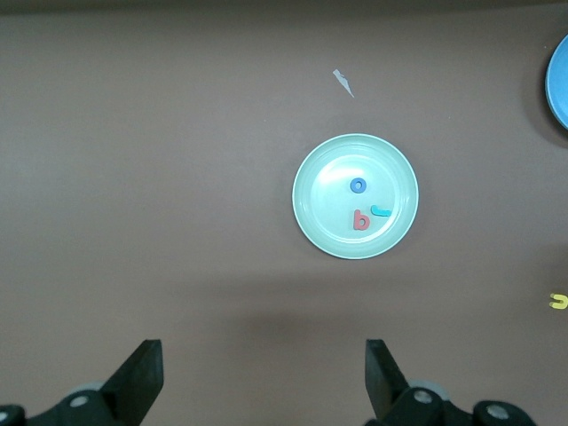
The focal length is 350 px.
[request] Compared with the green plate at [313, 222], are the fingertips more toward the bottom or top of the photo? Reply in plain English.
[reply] The fingertips are closer to the bottom edge than the green plate at [313, 222].
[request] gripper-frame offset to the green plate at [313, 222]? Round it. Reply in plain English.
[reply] It needs 5 cm right, 2 cm up and 39 cm forward.
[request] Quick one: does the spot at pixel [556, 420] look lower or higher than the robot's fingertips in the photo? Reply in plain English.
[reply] The spot at pixel [556, 420] is lower in the photo.
